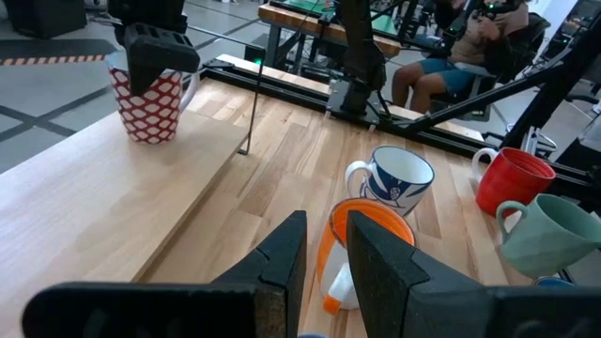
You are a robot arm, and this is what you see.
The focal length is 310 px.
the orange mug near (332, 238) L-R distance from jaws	Right by 1.8 cm
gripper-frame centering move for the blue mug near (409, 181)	Right by 13.4 cm / down by 9.7 cm
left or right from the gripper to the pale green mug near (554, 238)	Right
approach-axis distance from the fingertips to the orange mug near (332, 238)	15.0 cm
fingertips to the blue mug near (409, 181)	33.1 cm
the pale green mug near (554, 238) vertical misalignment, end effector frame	Down by 16.0 cm
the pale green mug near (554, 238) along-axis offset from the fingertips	24.6 cm
